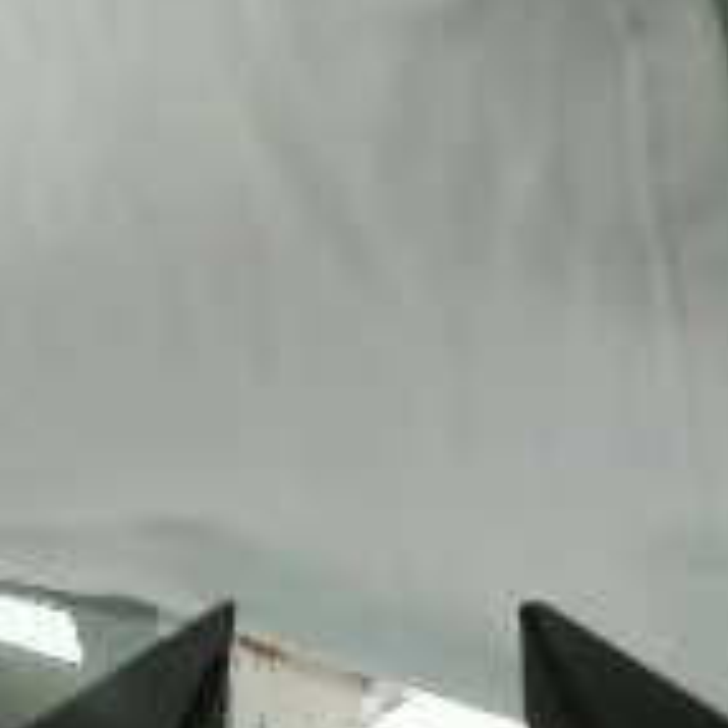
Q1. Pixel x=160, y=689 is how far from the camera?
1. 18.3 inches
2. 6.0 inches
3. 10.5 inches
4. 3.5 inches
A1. 2.

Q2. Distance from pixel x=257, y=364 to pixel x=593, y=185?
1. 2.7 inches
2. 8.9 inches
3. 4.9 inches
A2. 3.

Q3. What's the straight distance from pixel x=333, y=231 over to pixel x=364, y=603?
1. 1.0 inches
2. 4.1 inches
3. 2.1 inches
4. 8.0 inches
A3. 2.

